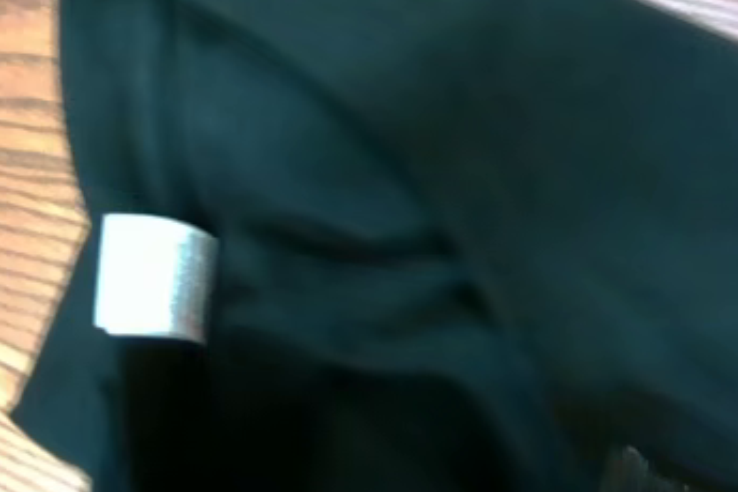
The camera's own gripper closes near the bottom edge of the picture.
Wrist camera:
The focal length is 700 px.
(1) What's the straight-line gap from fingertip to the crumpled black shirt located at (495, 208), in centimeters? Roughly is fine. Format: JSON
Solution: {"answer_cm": 13}
